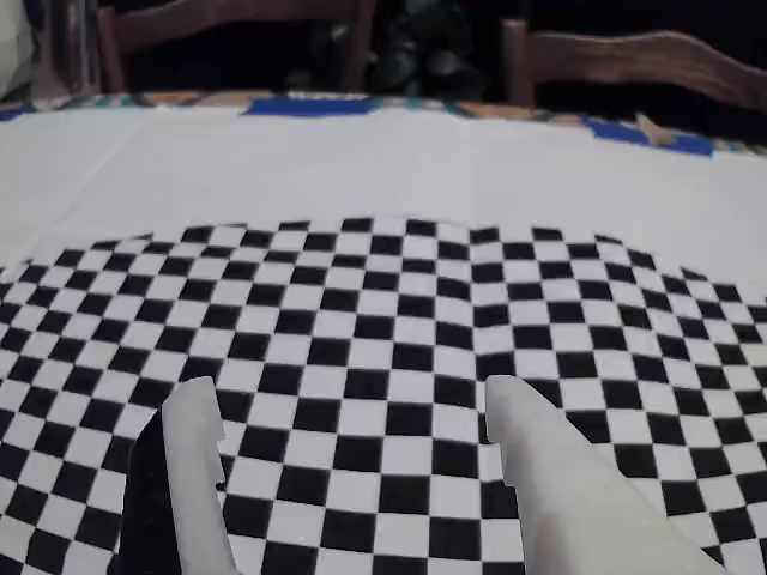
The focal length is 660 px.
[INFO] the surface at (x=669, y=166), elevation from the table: 0.0 cm.
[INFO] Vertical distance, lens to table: 20.7 cm.
